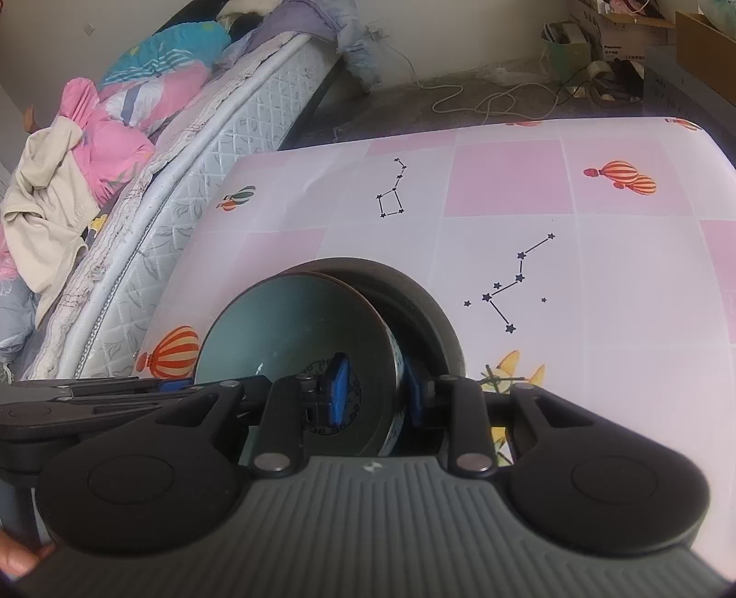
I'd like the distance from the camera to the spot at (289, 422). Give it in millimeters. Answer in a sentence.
Measured from the camera, the spot at (289, 422) is 71 millimeters away.
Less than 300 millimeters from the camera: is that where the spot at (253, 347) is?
yes
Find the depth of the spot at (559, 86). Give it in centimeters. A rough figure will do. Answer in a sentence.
The spot at (559, 86) appears at a camera distance of 102 centimeters.
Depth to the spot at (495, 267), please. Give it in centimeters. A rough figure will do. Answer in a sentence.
Measured from the camera, the spot at (495, 267) is 21 centimeters away.
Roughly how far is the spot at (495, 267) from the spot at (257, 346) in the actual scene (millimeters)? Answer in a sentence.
The distance from the spot at (495, 267) to the spot at (257, 346) is 153 millimeters.
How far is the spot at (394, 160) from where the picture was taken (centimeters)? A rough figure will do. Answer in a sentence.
The distance between the lens and the spot at (394, 160) is 32 centimeters.
